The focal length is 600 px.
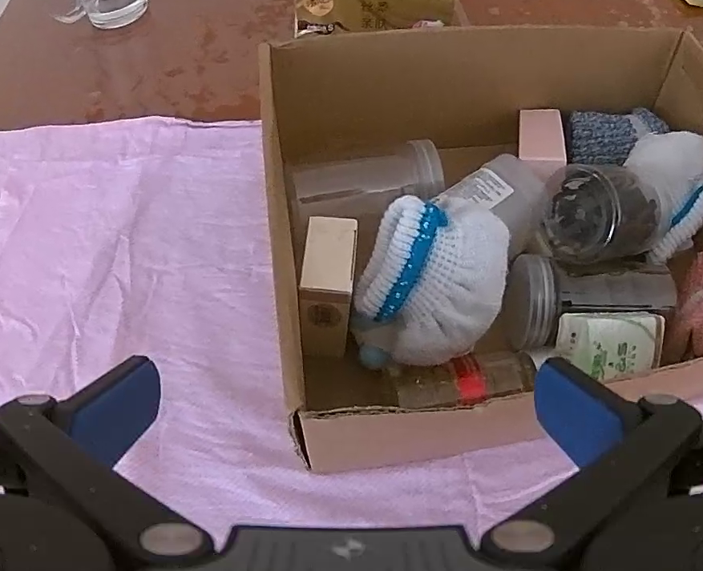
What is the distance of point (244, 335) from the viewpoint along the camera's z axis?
13.24 inches

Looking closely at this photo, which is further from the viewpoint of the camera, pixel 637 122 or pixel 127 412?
pixel 637 122

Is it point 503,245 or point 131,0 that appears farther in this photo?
point 131,0

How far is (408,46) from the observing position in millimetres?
323

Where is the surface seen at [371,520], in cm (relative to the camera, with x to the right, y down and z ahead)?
(1.0, 11.9, 28.7)

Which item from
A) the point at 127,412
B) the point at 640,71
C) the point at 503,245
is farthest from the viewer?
the point at 640,71

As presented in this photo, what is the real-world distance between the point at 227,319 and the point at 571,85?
0.268 metres

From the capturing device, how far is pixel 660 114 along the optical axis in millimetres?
385

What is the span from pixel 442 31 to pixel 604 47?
0.114 metres

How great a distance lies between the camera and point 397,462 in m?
0.290

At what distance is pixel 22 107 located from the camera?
43.7cm

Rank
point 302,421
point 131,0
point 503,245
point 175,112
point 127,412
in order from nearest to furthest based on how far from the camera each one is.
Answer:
1. point 127,412
2. point 302,421
3. point 503,245
4. point 175,112
5. point 131,0

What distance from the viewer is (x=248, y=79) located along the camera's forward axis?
1.473 ft

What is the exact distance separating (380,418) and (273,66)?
210 mm

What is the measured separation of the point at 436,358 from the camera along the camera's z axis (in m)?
0.275

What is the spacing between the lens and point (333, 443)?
0.240m

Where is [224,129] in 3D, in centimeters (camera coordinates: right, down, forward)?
(-9.3, -11.2, 41.6)

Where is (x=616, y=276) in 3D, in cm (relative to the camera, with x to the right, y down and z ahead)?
(14.3, -0.2, 30.1)

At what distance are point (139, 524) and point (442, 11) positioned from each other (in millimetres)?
457

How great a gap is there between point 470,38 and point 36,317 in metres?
0.314

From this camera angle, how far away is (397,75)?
0.341m

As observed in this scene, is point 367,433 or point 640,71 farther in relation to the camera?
point 640,71

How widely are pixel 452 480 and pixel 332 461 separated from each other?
7.0cm
